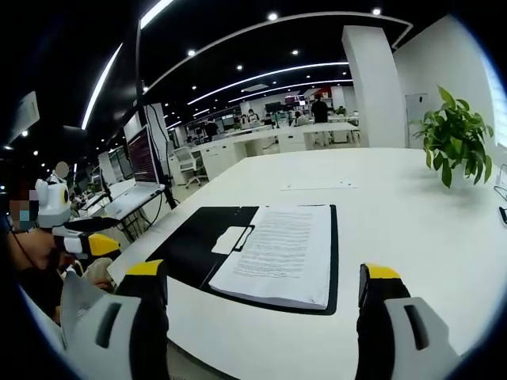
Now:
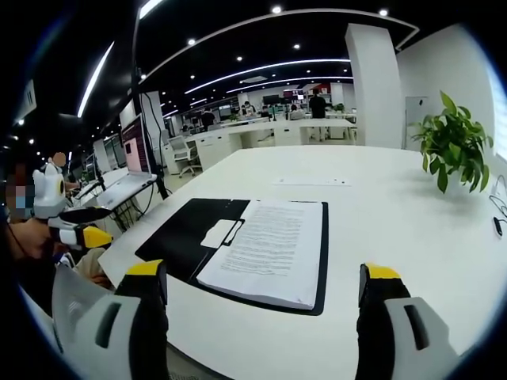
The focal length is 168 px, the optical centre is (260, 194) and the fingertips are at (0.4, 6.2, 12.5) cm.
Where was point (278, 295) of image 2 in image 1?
[291, 296]
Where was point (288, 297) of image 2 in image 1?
[301, 298]
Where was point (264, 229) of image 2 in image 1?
[275, 234]
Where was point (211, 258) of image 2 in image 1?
[223, 264]
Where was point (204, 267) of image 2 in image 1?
[216, 272]
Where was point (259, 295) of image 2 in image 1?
[272, 297]
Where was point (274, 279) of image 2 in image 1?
[286, 282]
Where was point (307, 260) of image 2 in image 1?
[318, 261]
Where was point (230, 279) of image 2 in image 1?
[242, 283]
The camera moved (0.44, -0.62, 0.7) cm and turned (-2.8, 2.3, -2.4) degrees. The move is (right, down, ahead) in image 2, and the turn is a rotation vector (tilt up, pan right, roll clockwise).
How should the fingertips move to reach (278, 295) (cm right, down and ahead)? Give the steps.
In image 1: (291, 296)
Lens distortion: too large to triangulate
Depth ≈ 22.6 cm
Right of the camera ≈ 2.8 cm
Down from the camera ≈ 15.8 cm
From the fingertips = (right, down, depth) - fingertips = (2.8, 15.8, 22.6) - (0.4, 6.2, 12.5) = (2.4, 9.6, 10.1) cm
Is that point where the fingertips would close? no
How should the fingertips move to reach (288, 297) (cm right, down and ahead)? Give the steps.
In image 1: (301, 298)
Lens distortion: too large to triangulate
Depth ≈ 21.9 cm
Right of the camera ≈ 4.4 cm
Down from the camera ≈ 15.8 cm
From the fingertips = (right, down, depth) - fingertips = (4.4, 15.8, 21.9) - (0.4, 6.2, 12.5) = (4.0, 9.6, 9.4) cm
Is that point where the fingertips would close? no
